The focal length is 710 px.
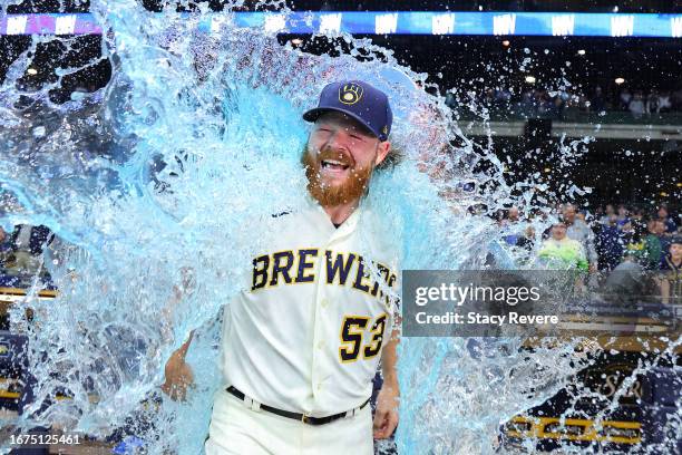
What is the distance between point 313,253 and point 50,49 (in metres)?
10.2

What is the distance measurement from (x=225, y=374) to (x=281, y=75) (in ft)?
4.02

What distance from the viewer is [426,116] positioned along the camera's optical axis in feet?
9.21

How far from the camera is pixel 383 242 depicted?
7.09ft

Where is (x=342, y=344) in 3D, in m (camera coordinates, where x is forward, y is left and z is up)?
(2.01, 0.00, -0.33)

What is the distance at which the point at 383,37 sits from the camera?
1003 centimetres

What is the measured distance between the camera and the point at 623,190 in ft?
37.6

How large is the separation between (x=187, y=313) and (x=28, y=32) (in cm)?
906

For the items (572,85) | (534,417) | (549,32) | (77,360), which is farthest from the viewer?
(572,85)

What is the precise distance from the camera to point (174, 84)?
2316 millimetres

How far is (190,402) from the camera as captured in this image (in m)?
2.27

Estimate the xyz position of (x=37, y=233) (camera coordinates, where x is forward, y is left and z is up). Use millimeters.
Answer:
(5395, 2322, -47)

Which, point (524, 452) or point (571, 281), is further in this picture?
point (571, 281)

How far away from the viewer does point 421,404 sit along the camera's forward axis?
2.54 meters

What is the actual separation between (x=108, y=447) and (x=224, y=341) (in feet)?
5.15

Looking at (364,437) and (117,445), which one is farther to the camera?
(117,445)

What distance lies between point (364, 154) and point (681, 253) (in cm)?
402

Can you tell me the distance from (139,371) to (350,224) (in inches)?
31.3

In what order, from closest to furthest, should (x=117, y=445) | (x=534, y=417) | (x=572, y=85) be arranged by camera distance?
1. (x=117, y=445)
2. (x=534, y=417)
3. (x=572, y=85)

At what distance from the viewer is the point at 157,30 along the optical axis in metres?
2.43

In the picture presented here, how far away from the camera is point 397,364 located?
2420 millimetres

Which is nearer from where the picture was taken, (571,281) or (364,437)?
(364,437)

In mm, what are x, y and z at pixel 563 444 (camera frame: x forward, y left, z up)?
(3963, -1249, -1217)
